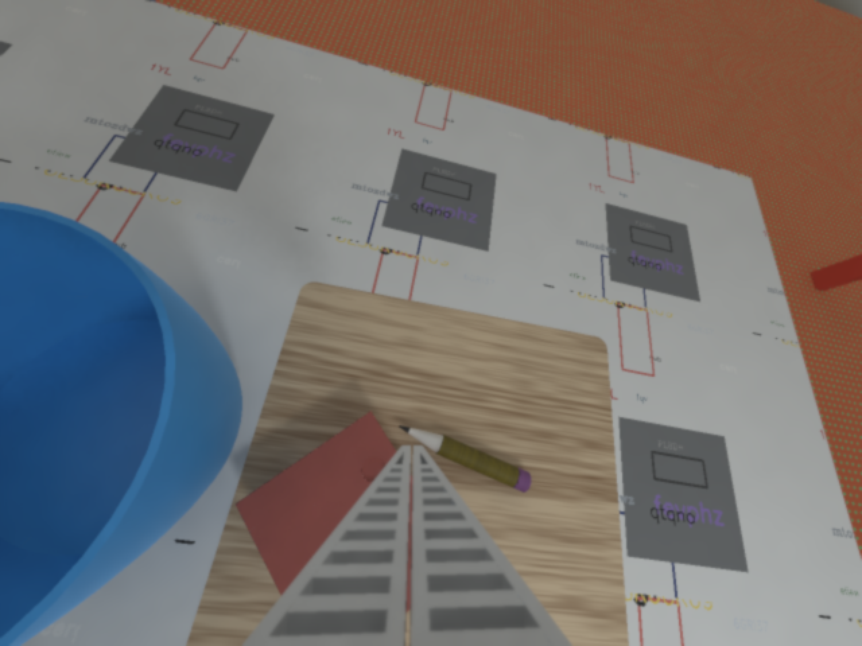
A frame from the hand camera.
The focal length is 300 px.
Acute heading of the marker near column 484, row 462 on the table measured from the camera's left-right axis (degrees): 22
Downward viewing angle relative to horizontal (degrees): 69
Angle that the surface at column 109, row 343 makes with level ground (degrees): 0
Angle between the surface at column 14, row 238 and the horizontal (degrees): 87
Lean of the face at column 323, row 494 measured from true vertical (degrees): 90
